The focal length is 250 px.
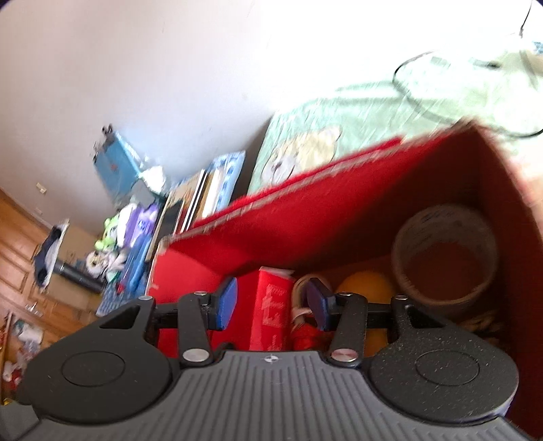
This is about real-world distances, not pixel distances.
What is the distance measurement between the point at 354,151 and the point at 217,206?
29.0 cm

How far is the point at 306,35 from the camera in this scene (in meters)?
0.392

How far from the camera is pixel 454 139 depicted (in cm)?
12.3

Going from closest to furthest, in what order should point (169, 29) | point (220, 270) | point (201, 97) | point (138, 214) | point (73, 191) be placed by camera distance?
point (220, 270) → point (169, 29) → point (201, 97) → point (138, 214) → point (73, 191)

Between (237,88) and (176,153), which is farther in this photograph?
(176,153)

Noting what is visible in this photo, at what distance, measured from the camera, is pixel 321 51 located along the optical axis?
16.37 inches

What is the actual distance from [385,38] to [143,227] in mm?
747

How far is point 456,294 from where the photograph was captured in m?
0.167

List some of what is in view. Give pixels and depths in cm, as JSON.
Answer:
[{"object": "big red box", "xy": [339, 217], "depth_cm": 19.6}]

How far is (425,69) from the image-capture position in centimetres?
34.3

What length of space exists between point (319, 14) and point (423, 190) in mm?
406

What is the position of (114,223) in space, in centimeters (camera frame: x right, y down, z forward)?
(-58.5, 1.6, 80.3)

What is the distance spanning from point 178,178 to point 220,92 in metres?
0.353

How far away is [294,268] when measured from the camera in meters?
0.267

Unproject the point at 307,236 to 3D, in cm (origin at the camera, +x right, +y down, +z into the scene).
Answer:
(2.9, 1.5, 21.8)

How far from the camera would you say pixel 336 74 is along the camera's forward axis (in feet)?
1.481

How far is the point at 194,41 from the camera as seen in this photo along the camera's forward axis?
42.3 centimetres

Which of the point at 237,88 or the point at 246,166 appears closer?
the point at 237,88
